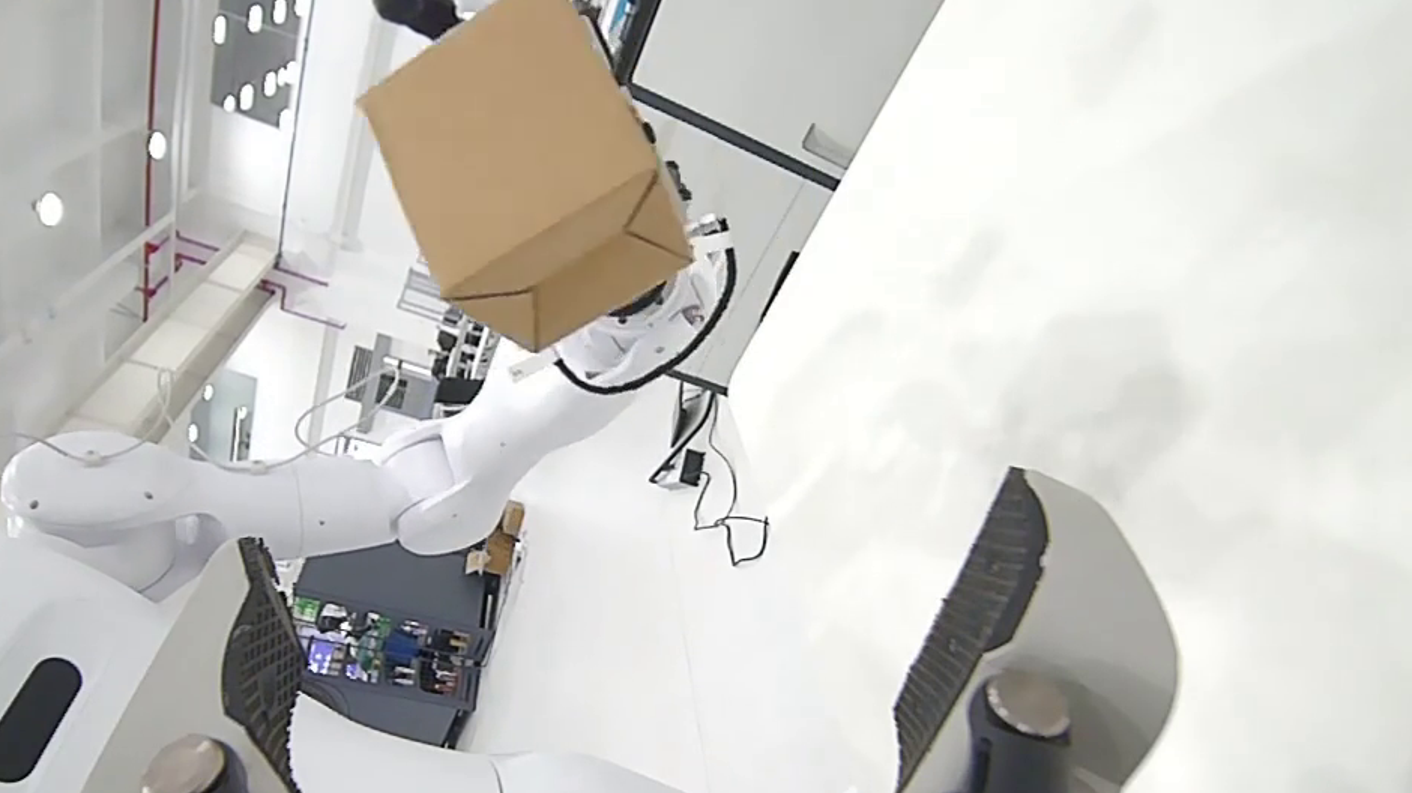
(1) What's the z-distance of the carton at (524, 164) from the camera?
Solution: Its depth is about 9.1 in.
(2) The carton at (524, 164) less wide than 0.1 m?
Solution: yep
